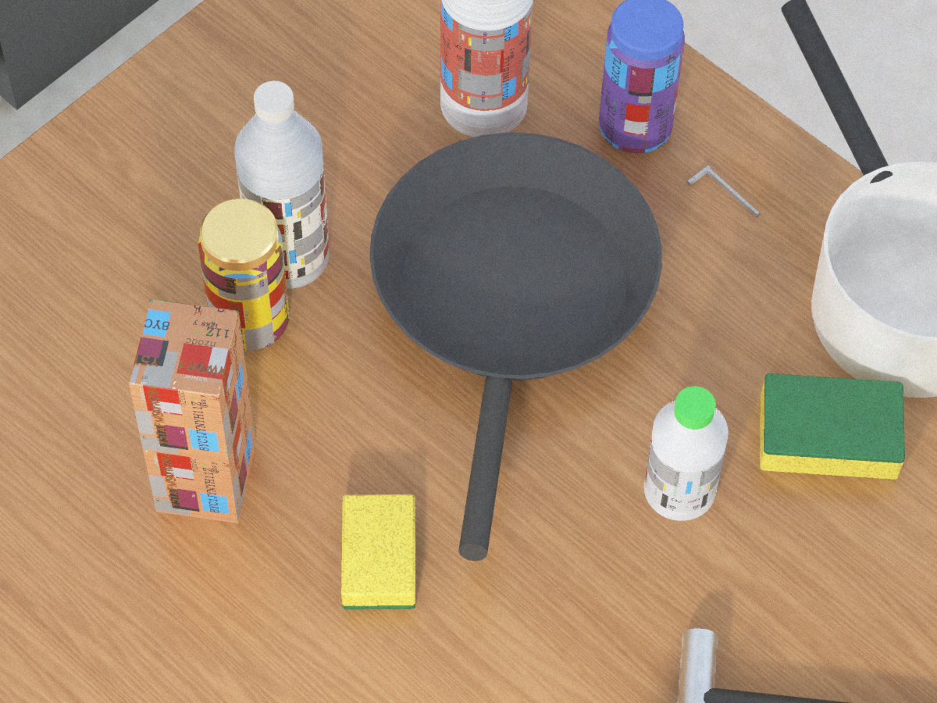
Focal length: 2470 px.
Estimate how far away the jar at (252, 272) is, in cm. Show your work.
Actual span ≈ 6.4 cm
Opposite edges: (203, 280), (284, 268)
Span in the image = √((284 - 203)² + (280 - 268)²) = 82 px
Distance = focal length × actual span / span in the image = 2470 × 6.4 / 82 = 192.8 cm
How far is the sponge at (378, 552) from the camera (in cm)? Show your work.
Actual span ≈ 9.0 cm
Opposite edges: (378, 494), (378, 608)
Span in the image = 608 - 494 = 114 px
Distance = focal length × actual span / span in the image = 2470 × 9.0 / 114 = 195.0 cm
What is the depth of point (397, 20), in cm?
219.7
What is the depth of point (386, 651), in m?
1.887
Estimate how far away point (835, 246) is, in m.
2.057
